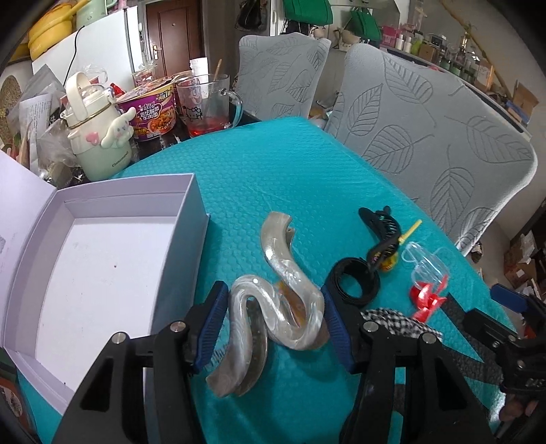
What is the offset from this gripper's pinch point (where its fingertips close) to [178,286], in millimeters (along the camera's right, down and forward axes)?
(-65, 4, 2)

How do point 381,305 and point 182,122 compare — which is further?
point 182,122

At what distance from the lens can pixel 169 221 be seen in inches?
8.02

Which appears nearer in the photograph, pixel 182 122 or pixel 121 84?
pixel 182 122

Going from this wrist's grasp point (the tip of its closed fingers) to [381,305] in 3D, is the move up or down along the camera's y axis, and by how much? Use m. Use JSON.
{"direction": "down", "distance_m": 0.031}

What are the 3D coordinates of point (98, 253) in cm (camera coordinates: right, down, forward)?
(-19.5, 2.5, 17.5)

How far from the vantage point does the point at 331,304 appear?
95mm

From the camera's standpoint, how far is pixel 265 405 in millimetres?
112

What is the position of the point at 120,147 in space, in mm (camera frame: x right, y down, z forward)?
(-234, -130, 243)

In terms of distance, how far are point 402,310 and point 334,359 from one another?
3.13 inches

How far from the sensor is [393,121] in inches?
12.47

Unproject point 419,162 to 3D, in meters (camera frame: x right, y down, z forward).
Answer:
(0.275, -0.128, 0.304)

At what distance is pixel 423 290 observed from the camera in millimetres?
139

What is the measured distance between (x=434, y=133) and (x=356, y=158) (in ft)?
0.65

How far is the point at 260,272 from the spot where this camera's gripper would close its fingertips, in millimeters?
48

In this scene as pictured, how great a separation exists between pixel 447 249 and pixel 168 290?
0.935 ft

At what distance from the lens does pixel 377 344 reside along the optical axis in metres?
0.06

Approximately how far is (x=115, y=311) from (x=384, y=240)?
240 mm

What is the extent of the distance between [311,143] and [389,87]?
0.778ft

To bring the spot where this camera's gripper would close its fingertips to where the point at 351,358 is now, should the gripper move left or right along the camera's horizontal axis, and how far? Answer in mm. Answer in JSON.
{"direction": "right", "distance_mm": 30}

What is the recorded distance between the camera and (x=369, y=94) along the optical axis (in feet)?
1.07

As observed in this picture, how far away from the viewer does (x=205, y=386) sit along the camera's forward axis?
118mm

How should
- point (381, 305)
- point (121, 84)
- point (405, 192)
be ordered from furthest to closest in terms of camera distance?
point (121, 84), point (405, 192), point (381, 305)

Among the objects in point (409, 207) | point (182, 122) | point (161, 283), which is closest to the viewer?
point (161, 283)

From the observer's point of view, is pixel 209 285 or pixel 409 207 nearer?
pixel 209 285

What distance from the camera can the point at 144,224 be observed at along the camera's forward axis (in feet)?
0.66

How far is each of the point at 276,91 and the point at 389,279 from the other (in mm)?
649
